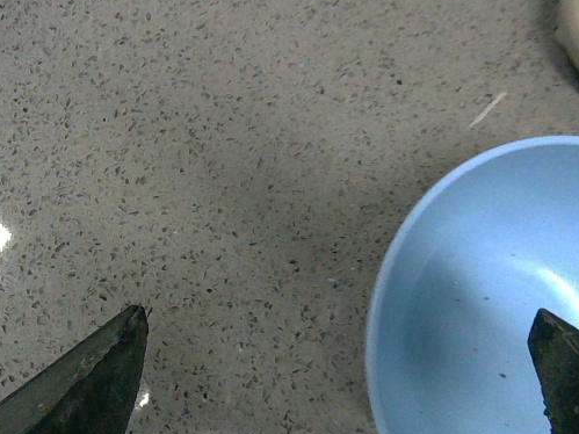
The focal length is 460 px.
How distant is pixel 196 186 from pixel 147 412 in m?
0.086

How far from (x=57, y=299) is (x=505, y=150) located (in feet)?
0.530

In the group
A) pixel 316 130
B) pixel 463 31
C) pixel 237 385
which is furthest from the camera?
pixel 463 31

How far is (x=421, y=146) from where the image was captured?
0.198 metres

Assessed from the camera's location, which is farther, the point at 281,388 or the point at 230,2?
the point at 230,2

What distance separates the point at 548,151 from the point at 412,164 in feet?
0.199

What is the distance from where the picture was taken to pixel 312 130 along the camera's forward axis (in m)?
0.196

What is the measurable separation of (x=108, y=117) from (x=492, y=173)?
0.482 ft

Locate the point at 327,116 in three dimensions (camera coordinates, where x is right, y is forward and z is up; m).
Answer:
(0.016, 0.198, 0.042)

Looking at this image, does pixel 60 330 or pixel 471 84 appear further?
pixel 471 84

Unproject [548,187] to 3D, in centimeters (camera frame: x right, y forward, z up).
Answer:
(8.8, 15.7, 1.0)

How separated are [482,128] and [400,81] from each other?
0.041 m

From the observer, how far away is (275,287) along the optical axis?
0.177m

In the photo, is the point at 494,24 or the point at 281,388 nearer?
the point at 281,388

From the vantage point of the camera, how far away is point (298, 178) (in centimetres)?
19.0

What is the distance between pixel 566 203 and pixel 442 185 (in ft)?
0.204

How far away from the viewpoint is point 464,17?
218 mm

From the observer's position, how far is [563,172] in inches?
5.93

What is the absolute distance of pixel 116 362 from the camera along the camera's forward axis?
8.3 centimetres

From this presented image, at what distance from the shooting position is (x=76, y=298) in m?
0.170

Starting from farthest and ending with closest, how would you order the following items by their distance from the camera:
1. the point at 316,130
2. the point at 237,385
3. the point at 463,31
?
the point at 463,31, the point at 316,130, the point at 237,385

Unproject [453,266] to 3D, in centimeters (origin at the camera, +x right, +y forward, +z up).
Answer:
(6.2, 17.5, -1.9)

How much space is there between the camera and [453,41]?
0.702 feet
